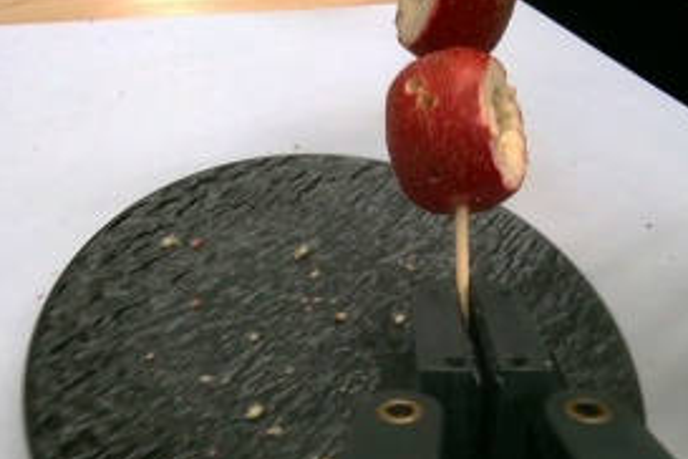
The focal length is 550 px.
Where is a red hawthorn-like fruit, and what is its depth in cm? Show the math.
Position in the image: (454, 124)
Edges: (438, 51), (470, 209)
Size in pixels = sqrt((470 - 438)^2 + (209 - 51)^2) = 161 px
Physical size: about 2.6 cm
Depth = focal length * physical size / size in pixels = 550 * 2.6 / 161 = 8.9 cm
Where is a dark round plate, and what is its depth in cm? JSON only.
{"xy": [225, 311], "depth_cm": 20.0}
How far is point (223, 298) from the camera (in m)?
0.20
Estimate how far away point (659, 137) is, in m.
0.41
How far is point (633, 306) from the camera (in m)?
0.27
